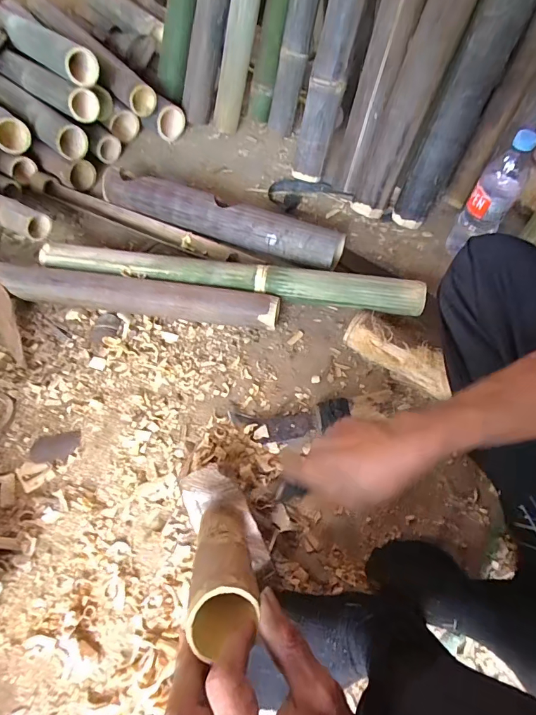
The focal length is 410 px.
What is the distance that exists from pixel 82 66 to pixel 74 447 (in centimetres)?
72.2

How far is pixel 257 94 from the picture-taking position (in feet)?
3.087

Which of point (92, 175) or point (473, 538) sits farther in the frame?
point (92, 175)

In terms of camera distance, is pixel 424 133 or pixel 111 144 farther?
pixel 111 144

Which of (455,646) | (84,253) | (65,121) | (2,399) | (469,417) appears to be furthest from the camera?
(65,121)

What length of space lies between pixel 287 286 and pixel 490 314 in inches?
12.71

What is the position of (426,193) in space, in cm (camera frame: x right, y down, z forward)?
(29.5, -30.6, 75.9)

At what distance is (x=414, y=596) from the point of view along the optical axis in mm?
439

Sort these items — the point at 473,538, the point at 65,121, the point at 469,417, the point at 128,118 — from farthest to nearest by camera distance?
the point at 128,118, the point at 65,121, the point at 473,538, the point at 469,417

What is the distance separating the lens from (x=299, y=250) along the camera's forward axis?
71.7cm

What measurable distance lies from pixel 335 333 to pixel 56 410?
45.5cm

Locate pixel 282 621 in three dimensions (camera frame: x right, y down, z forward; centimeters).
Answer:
(1.0, 17.5, 27.0)

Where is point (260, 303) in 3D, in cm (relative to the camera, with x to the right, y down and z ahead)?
(-1.3, -8.8, 66.0)

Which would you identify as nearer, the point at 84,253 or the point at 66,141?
the point at 84,253

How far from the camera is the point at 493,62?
637 millimetres

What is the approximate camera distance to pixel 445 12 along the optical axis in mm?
586

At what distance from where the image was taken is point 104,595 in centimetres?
48.6

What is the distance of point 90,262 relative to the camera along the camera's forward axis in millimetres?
697

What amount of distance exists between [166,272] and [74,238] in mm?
276

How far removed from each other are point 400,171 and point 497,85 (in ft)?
0.615

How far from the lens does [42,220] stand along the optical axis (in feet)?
2.320

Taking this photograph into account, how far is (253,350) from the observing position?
26.58 inches

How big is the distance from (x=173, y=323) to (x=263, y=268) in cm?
18.1
